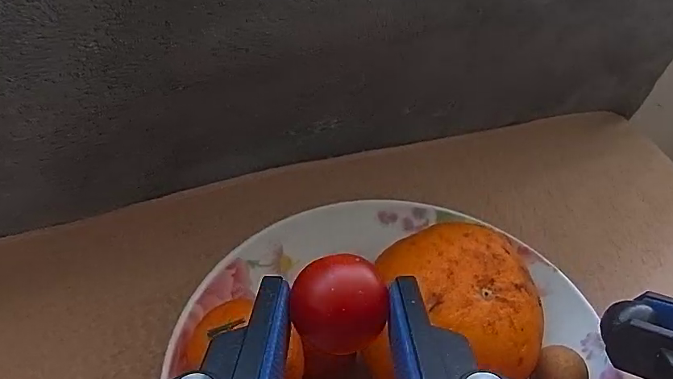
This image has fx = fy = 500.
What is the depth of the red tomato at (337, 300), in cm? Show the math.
Physical size ≈ 2.4 cm
Edges: (317, 260), (361, 348)
Apparent size = sqrt((361 - 317)^2 + (348 - 260)^2) = 98 px
Depth = focal length * physical size / apparent size = 500 * 2.4 / 98 = 12.2 cm
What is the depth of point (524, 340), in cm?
15.1
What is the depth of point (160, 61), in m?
0.158
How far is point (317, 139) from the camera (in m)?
0.238
